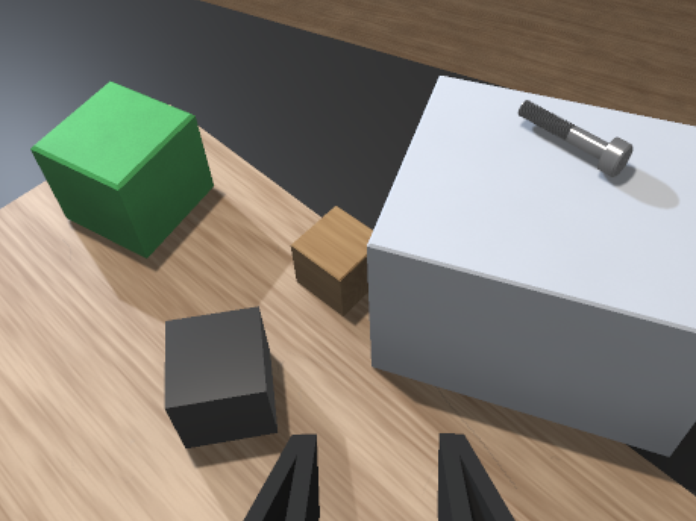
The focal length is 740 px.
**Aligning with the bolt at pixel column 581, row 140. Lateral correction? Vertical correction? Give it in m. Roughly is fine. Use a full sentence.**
Lining the jaws up with the bolt at pixel column 581, row 140 requires a translation of 0.06 meters to the right and 0.01 meters up.

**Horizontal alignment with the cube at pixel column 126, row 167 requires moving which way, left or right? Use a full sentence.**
To grasp the cube at pixel column 126, row 167, the jaws have to slide left.

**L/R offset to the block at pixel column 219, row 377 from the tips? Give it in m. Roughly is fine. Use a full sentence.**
I need to move sideways to line up with the block at pixel column 219, row 377, and the move is 0.05 meters to the left.

